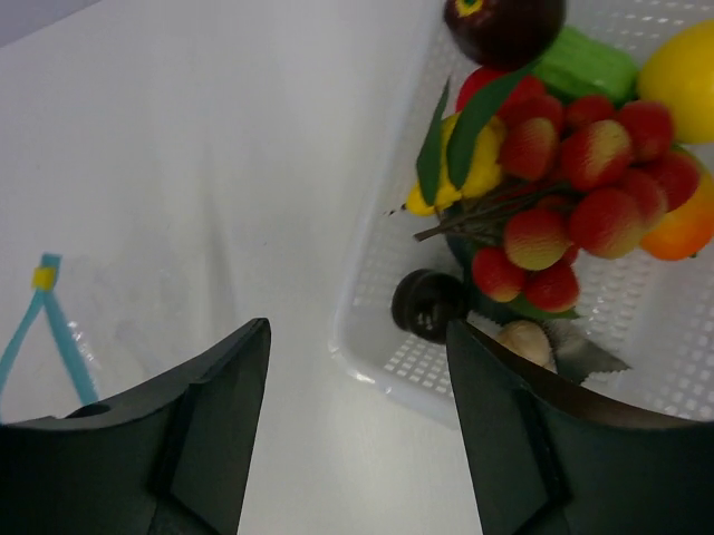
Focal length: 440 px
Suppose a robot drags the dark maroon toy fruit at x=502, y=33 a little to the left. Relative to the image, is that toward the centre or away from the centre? toward the centre
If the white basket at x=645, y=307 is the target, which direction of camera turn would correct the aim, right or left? right
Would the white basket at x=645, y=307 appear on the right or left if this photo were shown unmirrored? right
